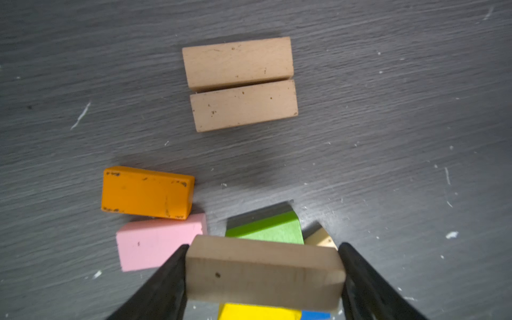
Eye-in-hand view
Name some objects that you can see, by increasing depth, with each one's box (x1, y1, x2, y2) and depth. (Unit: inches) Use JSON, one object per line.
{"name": "orange block", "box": [101, 166, 195, 220], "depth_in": 4.9}
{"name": "pink block", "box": [116, 213, 207, 272], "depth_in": 5.1}
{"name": "green block", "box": [225, 210, 304, 244], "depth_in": 5.4}

